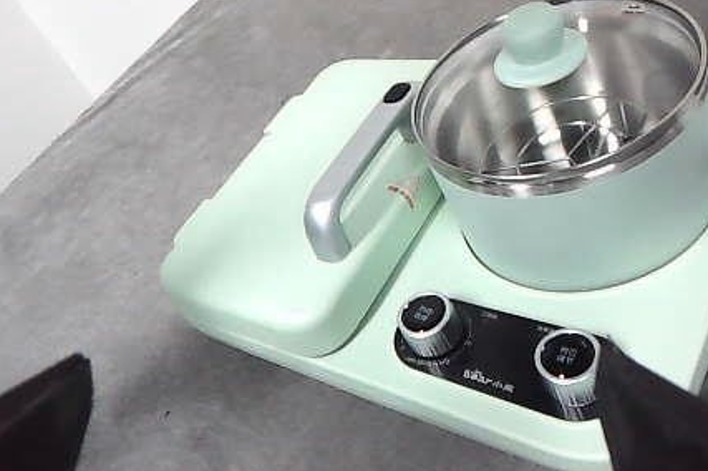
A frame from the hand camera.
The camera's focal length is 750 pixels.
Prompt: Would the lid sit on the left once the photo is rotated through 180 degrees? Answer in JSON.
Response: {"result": "yes"}

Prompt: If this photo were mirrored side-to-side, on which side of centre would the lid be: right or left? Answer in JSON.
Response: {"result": "left"}

